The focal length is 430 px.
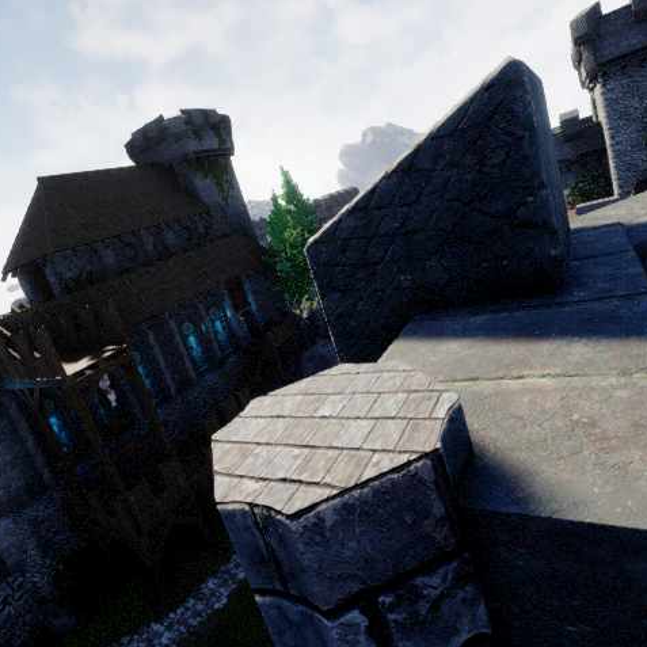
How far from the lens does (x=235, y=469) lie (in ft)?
3.38

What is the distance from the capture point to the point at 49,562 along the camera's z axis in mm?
21047

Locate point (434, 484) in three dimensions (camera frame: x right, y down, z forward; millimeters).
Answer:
(220, 322, 908)

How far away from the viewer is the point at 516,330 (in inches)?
67.2

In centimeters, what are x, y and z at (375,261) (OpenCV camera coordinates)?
(26, -33, 229)

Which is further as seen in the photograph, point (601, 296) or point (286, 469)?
point (601, 296)

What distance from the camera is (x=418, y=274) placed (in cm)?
221

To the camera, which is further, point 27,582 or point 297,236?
point 297,236

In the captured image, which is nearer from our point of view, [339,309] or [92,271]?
[339,309]

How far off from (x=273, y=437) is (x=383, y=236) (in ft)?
4.55

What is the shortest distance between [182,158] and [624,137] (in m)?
34.0

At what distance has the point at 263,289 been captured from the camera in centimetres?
3953

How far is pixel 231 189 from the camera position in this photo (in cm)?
4172

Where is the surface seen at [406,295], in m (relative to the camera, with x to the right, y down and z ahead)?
(0.42, -0.15, 2.28)

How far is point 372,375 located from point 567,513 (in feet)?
1.88

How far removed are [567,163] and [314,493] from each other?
4470 cm

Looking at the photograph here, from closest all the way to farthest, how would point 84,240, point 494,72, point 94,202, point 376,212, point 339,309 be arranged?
point 494,72 → point 376,212 → point 339,309 → point 84,240 → point 94,202

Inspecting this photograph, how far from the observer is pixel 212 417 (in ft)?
89.5

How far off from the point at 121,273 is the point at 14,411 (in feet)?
40.7

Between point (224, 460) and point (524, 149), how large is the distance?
166 centimetres

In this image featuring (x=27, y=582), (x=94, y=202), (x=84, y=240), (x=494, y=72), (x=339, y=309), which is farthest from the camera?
(x=94, y=202)

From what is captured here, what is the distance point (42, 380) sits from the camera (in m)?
18.0

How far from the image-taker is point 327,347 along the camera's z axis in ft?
125
